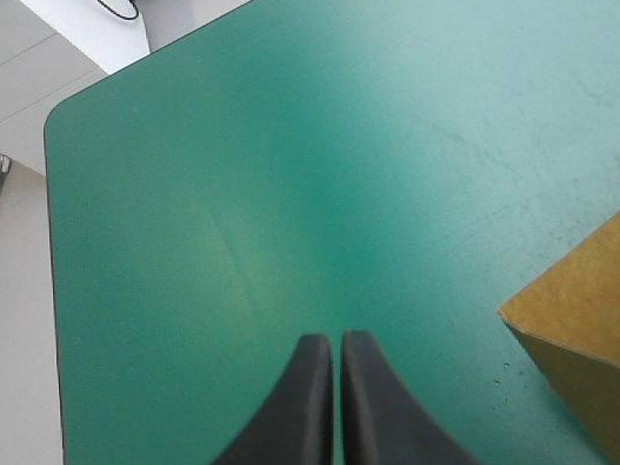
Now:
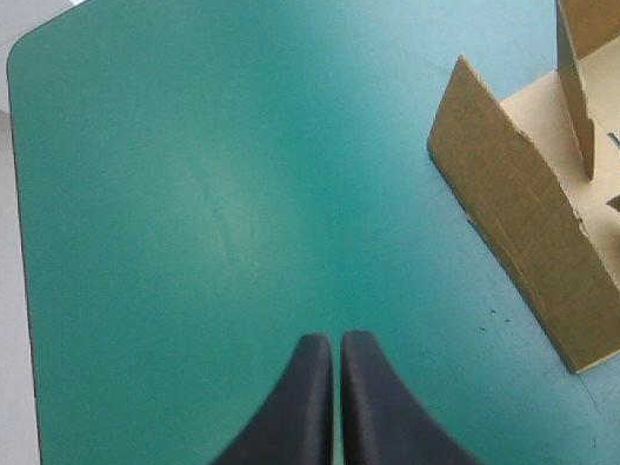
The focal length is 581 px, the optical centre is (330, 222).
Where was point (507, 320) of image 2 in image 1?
[521, 373]
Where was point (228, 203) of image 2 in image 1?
[252, 258]
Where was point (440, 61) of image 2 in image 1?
[452, 128]
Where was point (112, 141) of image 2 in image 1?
[142, 200]
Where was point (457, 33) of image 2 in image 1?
[467, 102]
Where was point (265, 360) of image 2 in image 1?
hidden
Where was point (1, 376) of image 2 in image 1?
[12, 429]
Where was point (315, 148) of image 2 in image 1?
[335, 208]
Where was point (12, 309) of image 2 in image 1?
[25, 361]
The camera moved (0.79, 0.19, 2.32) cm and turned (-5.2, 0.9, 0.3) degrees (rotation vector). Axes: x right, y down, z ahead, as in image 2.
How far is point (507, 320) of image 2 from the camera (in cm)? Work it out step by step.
In image 1: (521, 373)
Lens distortion: small
Corrected for the turn = (521, 373) rotated by (5.2, -0.9, -0.3) degrees = (508, 316)
Shift in y = 316 - 320 = -4 px, too small to triangulate
Depth by eye ≈ 37.0 cm
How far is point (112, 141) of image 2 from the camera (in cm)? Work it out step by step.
In image 1: (142, 200)
Lens distortion: small
Corrected for the turn = (142, 200) rotated by (5.2, -0.9, -0.3) degrees = (130, 148)
Shift in x = 130 - 112 = 18 px
Pixels from centre = 130 - 330 = -200 px
Depth = (focal length * move right - pixels from centre * move ahead) / shift = (581 * 0.79 - (-200) * 2.32) / 18 = (458.99 - (-464)) / 18 = 922.99 / 18 = 51.3 cm
